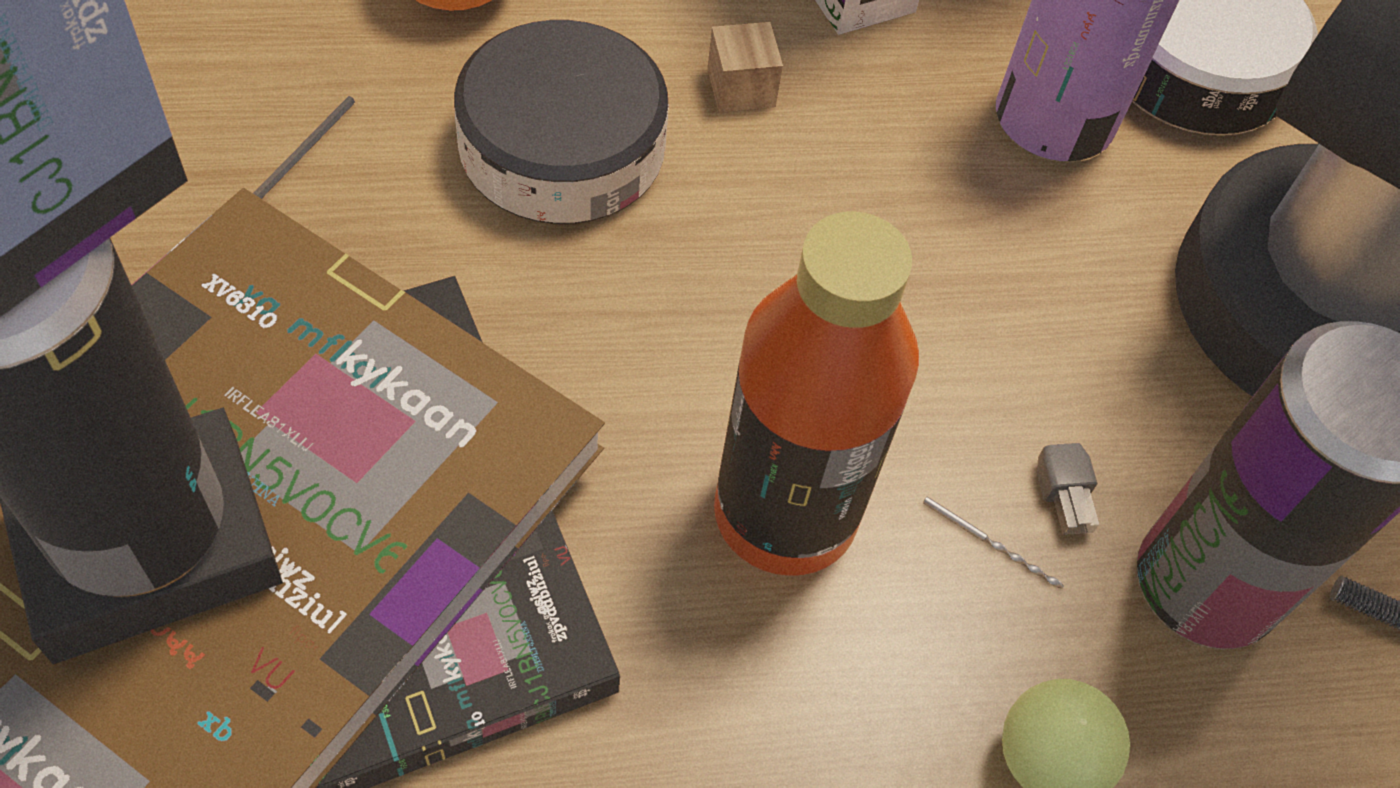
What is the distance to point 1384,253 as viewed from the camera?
512mm

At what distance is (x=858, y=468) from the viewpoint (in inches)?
17.83

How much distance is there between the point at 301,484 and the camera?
0.480 meters

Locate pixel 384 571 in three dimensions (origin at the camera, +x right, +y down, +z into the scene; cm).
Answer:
(-10.1, 5.7, 46.6)

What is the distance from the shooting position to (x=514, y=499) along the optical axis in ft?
1.584

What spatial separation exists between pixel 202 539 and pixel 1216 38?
0.455 metres

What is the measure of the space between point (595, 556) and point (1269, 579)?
0.730 feet

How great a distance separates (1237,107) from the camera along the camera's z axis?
61.8cm

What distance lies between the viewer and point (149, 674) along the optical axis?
0.444 meters

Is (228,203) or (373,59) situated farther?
(373,59)

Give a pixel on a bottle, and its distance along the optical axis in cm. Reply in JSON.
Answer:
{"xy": [818, 398], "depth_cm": 41.9}

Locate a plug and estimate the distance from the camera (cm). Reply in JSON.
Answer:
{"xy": [1069, 486], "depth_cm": 52.8}

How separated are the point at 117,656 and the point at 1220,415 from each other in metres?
0.402

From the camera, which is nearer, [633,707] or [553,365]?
[633,707]

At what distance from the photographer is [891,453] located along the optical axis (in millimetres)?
544

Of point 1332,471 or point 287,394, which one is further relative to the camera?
point 287,394

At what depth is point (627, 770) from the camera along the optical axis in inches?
18.73

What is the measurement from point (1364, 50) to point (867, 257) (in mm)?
187

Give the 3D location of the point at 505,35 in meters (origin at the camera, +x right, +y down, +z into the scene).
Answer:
(-0.079, -0.145, 0.591)
